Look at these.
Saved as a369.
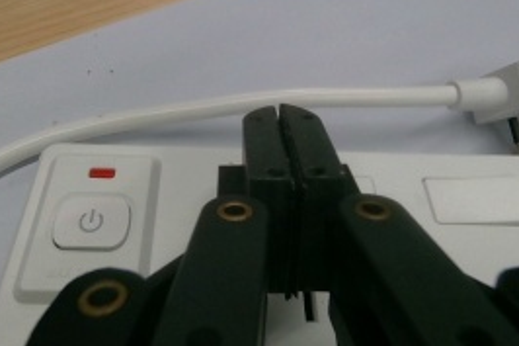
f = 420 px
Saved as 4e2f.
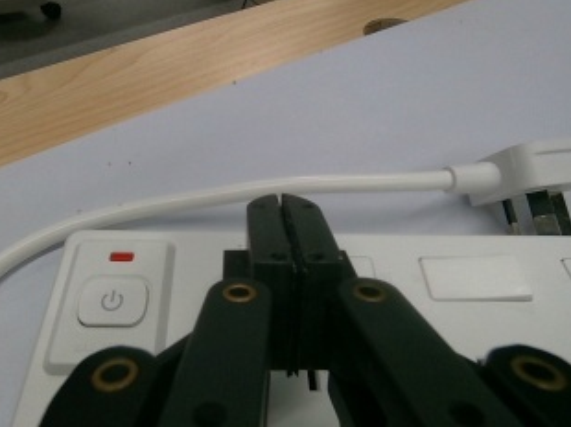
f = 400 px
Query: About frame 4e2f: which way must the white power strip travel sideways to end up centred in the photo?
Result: left
